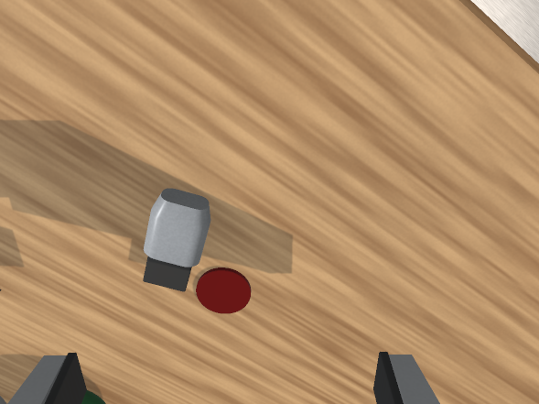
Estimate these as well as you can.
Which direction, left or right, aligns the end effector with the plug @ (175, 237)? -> left
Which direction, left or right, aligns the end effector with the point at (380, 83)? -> right
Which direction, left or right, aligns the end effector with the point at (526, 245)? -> right
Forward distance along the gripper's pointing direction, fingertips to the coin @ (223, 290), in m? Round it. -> 0.04 m
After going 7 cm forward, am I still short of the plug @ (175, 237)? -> no
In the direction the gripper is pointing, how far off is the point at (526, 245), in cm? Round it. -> 4 cm
